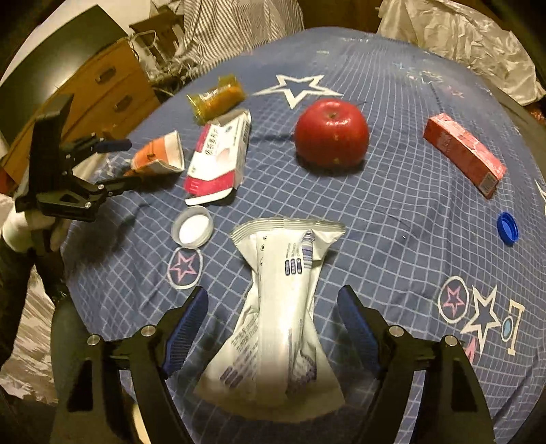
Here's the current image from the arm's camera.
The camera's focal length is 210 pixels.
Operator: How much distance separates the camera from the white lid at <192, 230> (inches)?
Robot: 7.8 inches.
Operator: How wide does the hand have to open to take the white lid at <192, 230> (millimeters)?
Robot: 45 millimeters.
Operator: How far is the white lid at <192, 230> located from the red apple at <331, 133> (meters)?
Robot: 0.166 meters.
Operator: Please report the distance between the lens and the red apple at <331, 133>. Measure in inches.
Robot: 7.2 inches.
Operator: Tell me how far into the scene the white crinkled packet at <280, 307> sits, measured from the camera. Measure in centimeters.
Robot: 12.1 centimeters.
